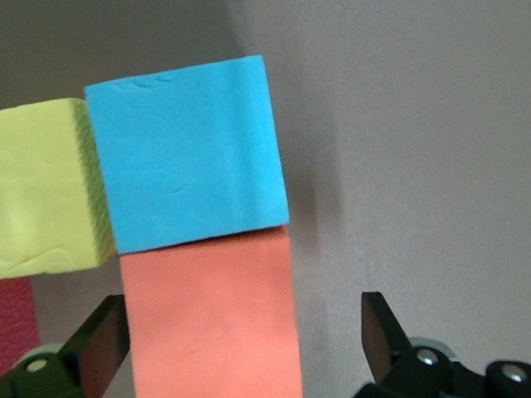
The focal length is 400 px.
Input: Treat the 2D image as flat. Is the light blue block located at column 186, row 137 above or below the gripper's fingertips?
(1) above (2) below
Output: (1) above
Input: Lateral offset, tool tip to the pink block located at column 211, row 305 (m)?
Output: 0.010 m to the left
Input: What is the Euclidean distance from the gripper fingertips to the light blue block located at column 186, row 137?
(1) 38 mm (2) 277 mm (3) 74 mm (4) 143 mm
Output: (3) 74 mm
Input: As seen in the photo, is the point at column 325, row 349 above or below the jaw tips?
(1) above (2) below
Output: (2) below
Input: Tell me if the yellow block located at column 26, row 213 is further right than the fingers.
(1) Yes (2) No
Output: (2) No
